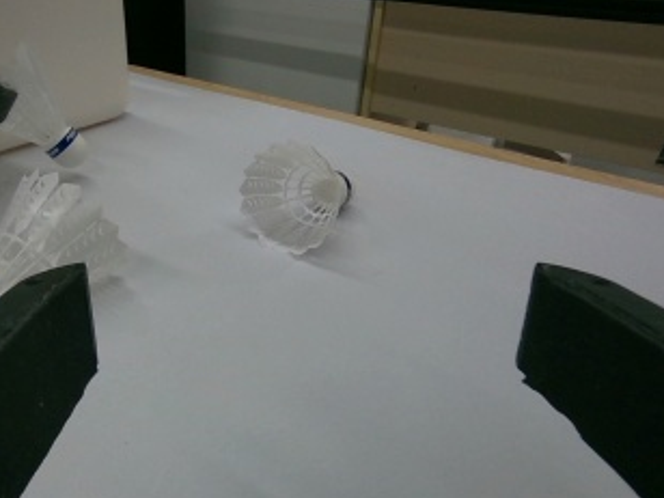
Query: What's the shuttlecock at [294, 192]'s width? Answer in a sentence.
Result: The width across the shuttlecock at [294, 192] works out to 6.0 cm.
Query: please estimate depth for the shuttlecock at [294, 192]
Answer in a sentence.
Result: Measured from the camera, the shuttlecock at [294, 192] is 27.3 cm away.
